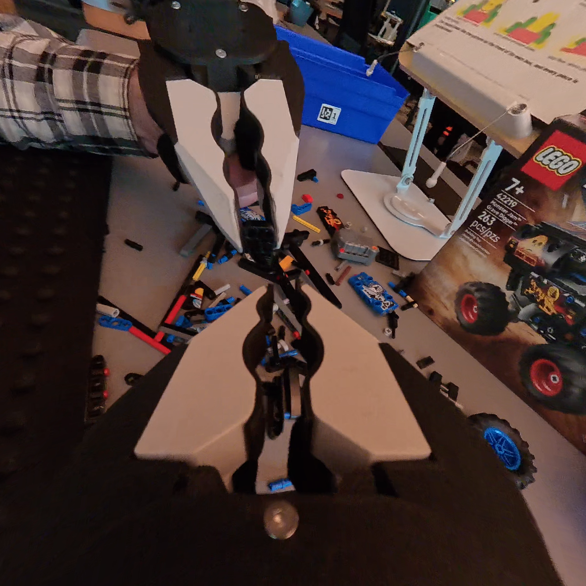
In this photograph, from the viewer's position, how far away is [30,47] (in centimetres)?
24.2

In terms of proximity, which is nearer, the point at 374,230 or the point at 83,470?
the point at 83,470

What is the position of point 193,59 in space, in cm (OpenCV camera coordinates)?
(-5.6, -12.8, 17.4)

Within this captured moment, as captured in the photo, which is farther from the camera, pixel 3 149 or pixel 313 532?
pixel 3 149

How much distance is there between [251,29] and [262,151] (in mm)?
84

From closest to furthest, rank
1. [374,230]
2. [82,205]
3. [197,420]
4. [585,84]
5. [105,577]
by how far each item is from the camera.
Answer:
[105,577], [197,420], [82,205], [585,84], [374,230]

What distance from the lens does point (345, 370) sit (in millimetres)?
84

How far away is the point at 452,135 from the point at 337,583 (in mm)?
2878

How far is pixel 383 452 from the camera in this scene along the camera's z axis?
62mm

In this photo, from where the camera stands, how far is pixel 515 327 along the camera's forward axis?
280mm

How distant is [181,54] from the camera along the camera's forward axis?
172 millimetres

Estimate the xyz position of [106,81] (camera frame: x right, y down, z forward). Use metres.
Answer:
(-0.150, -0.167, 0.246)

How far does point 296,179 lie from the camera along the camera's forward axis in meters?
0.47

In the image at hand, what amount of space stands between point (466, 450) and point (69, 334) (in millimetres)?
220

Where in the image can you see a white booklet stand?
(408,206)

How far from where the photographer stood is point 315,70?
21.83 inches

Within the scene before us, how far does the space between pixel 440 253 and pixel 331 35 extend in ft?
17.56

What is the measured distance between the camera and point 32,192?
0.26m
